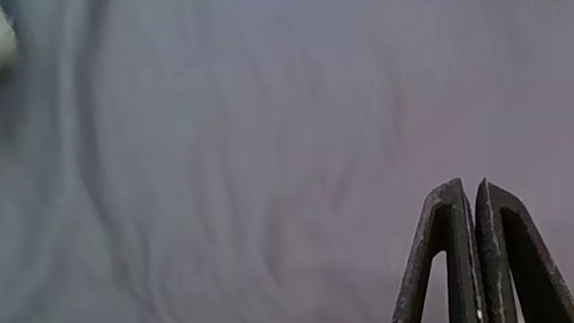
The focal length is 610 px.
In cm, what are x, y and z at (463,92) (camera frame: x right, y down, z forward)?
(11.7, -4.6, 40.0)

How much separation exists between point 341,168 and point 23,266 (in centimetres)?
21.2

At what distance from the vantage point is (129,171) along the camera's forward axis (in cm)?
42.7

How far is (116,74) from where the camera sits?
0.433 meters

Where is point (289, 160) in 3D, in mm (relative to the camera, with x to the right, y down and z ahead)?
(3, 0, 414)

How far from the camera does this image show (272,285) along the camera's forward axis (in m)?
0.419

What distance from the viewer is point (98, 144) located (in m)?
0.430

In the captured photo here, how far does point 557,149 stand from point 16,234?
13.98 inches

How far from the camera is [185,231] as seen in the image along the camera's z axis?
1.386 ft

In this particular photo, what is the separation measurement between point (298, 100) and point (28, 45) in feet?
0.572

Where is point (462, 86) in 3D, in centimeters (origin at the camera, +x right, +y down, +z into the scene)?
(11.6, -5.0, 40.1)

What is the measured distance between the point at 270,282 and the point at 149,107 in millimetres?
138

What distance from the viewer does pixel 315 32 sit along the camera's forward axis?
1.381 ft

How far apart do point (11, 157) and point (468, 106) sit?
0.970 feet

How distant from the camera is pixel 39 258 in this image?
16.93 inches

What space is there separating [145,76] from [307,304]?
0.601ft

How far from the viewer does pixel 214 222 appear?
1.378ft

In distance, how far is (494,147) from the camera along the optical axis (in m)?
0.395
